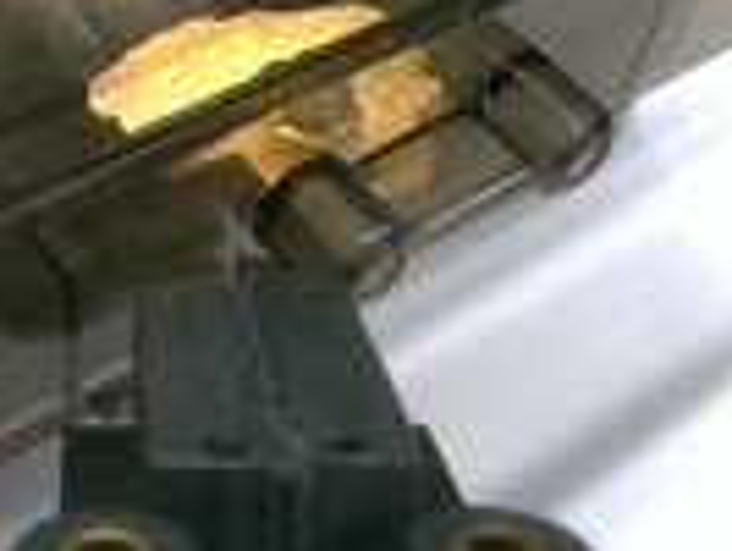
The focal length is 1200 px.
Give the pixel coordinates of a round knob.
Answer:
[327,217]

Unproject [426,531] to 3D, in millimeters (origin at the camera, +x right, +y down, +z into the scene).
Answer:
(3, 16, 77)

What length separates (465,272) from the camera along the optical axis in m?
0.221

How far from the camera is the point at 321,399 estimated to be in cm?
8.8

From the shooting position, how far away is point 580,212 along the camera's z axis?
0.236m

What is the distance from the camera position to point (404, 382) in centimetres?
20.4

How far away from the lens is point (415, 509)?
0.268ft

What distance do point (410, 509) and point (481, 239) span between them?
14.8 cm

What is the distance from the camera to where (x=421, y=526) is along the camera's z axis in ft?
0.254

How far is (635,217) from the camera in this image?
23.8 centimetres

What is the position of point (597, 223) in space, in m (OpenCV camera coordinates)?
(0.041, -0.010, 0.234)

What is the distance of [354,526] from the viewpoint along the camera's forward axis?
3.16 inches
